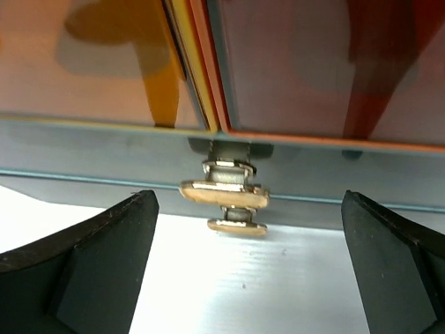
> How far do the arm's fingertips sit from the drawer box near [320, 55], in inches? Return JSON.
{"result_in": 3}
